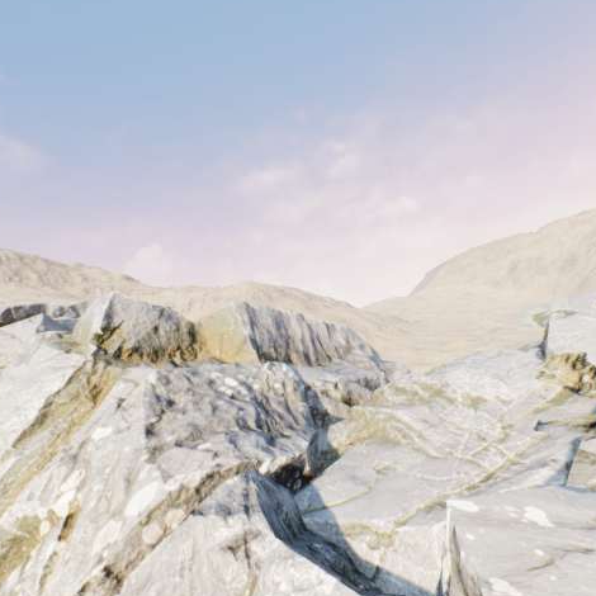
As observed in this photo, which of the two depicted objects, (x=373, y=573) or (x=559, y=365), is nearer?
(x=373, y=573)

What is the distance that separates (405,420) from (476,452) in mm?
3436

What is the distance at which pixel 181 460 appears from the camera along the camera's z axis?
9.45m

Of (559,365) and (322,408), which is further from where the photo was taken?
(322,408)

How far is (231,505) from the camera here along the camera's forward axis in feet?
25.0

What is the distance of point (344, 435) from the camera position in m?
15.6

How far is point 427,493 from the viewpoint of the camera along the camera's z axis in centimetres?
865

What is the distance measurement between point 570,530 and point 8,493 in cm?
1792

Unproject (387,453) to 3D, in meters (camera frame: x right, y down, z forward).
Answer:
(2.60, 4.42, 11.80)

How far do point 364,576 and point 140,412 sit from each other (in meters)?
6.74

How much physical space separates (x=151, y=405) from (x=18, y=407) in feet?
31.9

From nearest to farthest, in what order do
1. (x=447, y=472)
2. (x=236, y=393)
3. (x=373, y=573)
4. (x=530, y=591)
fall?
(x=530, y=591) → (x=373, y=573) → (x=447, y=472) → (x=236, y=393)

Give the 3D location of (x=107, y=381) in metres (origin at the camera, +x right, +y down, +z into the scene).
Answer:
(-8.22, 3.56, 18.59)

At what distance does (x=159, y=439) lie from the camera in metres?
10.6

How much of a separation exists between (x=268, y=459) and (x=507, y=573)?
22.9 ft

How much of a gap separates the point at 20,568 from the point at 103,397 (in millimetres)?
9345

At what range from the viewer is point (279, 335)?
2312 cm

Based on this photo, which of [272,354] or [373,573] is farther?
[272,354]

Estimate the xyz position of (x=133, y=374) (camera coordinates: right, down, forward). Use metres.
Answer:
(-6.59, 3.07, 17.26)

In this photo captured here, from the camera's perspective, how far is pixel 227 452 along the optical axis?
10.1m

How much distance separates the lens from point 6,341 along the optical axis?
25.8 m

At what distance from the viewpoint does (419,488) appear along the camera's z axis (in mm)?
9038

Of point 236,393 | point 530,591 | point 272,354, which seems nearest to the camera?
point 530,591
